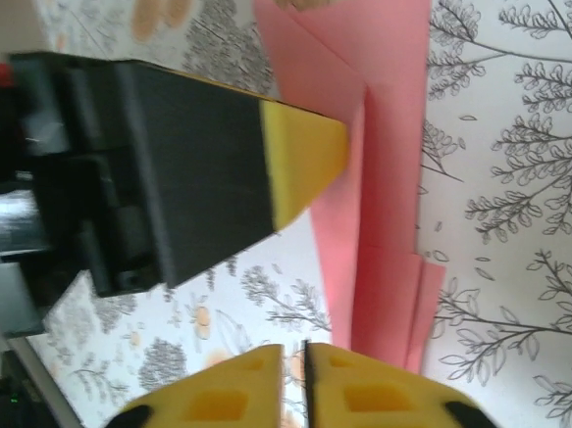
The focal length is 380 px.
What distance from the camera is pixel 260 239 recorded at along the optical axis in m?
0.108

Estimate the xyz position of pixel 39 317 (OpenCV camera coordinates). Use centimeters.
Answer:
(-6.0, 2.5, 9.3)

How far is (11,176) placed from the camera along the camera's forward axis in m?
0.094

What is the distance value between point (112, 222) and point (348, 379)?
78 millimetres

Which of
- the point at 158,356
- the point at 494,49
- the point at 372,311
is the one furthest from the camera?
the point at 158,356

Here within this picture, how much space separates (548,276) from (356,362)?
6.6cm

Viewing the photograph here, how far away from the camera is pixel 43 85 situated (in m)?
0.090

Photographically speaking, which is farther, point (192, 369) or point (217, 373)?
point (192, 369)

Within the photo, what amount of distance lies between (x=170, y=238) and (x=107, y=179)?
0.87 inches

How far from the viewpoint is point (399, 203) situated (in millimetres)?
135

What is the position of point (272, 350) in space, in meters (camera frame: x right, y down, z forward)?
(-0.003, 0.030, 0.084)

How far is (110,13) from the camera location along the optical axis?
303mm

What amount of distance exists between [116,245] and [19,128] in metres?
0.038

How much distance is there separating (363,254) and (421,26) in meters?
0.083

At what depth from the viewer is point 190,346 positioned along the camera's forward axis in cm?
21.5

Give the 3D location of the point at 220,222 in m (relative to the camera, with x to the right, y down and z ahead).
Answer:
(-0.018, 0.002, 0.103)

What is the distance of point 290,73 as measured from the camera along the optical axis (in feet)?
0.552

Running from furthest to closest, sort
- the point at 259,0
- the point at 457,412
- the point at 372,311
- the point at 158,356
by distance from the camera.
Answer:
1. the point at 158,356
2. the point at 259,0
3. the point at 372,311
4. the point at 457,412

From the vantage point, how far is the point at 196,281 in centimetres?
21.3

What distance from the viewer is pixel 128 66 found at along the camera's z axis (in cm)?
8.7

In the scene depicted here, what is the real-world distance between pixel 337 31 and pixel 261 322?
0.431ft
